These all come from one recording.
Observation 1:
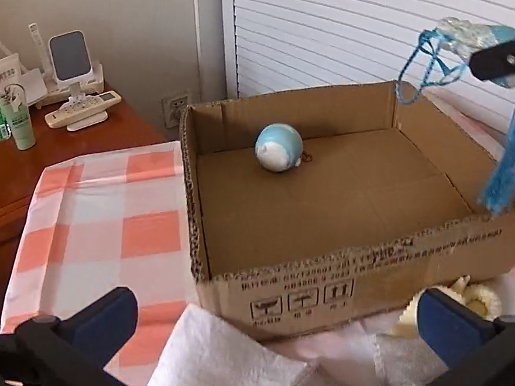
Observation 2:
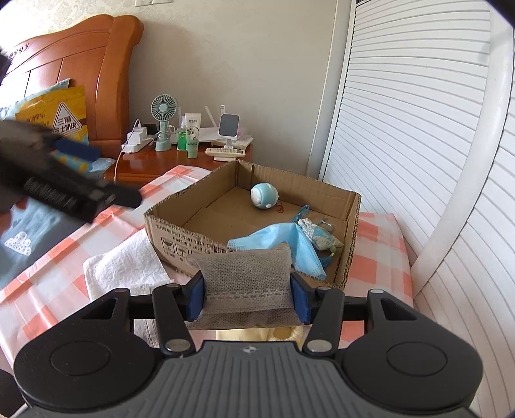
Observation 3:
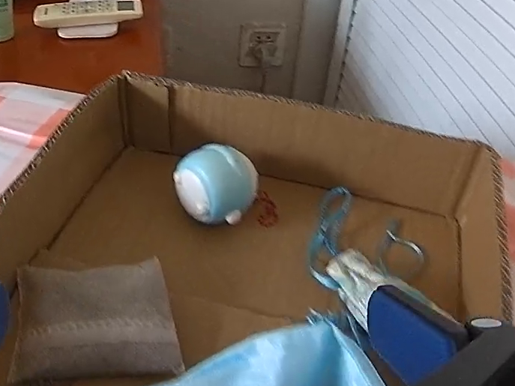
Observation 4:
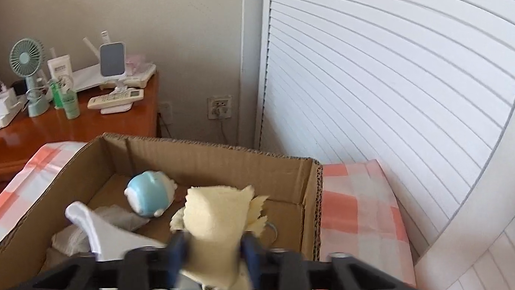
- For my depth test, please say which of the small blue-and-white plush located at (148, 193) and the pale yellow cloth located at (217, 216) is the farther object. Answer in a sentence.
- Of the two, the small blue-and-white plush located at (148, 193) and the pale yellow cloth located at (217, 216), the farther is the small blue-and-white plush.
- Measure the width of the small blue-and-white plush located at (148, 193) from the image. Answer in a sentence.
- For the small blue-and-white plush located at (148, 193), the width is 47 mm.
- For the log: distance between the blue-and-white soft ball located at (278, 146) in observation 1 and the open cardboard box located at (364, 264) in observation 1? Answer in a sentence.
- The vector from the blue-and-white soft ball located at (278, 146) in observation 1 to the open cardboard box located at (364, 264) in observation 1 has a length of 179 mm.
